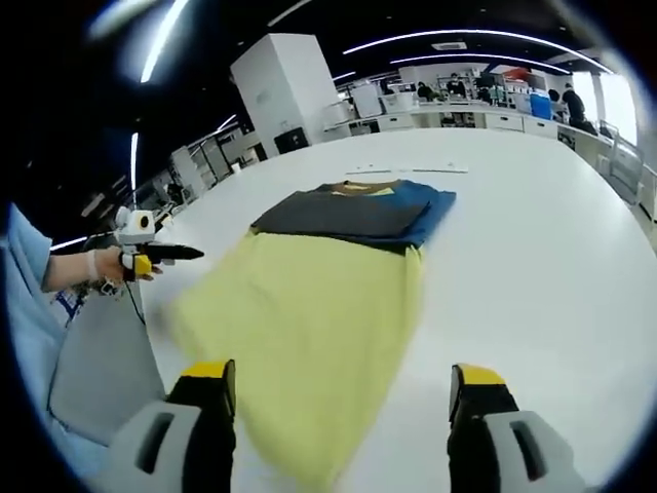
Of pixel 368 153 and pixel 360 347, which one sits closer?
pixel 360 347

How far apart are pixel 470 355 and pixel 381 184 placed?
0.334 meters

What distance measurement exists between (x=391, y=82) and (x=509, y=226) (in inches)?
254.17

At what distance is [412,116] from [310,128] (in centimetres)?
122.2

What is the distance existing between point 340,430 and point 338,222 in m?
0.263

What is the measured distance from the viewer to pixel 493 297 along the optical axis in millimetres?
155

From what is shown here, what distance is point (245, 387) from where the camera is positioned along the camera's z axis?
16.0cm

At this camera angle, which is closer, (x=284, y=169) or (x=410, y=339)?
(x=410, y=339)

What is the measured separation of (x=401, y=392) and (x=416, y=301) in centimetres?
8.0

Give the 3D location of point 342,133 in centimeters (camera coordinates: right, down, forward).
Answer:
(4.4, -177.6, 260.8)

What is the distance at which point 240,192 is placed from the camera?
2.619 feet

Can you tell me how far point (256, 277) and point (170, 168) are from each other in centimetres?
620.5

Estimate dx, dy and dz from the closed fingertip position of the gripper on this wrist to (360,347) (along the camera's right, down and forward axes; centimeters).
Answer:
(0.6, 1.3, 3.5)

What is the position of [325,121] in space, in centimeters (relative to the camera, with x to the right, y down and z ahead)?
(-16.2, -172.4, 225.9)

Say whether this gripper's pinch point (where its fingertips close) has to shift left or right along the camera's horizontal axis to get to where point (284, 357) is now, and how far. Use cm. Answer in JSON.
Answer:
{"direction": "left", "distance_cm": 6.0}

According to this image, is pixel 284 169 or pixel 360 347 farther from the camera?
pixel 284 169

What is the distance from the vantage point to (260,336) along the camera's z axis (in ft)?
0.667

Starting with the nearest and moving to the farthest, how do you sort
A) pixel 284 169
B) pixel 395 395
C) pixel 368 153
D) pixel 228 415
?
pixel 228 415 < pixel 395 395 < pixel 368 153 < pixel 284 169

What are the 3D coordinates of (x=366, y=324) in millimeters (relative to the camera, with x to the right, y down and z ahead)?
(24, 52, 178)

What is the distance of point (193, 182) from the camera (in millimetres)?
4509

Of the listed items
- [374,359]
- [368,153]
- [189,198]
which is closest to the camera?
[374,359]

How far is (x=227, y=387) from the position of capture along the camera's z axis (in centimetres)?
7.7

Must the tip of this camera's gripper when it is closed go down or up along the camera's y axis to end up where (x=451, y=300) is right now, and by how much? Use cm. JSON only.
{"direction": "up", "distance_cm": 2.2}

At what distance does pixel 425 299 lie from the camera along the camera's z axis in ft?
0.594

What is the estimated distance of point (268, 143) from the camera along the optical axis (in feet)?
8.943

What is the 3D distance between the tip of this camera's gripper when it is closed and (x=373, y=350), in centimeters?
3.6

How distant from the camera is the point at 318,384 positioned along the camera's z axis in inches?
5.88
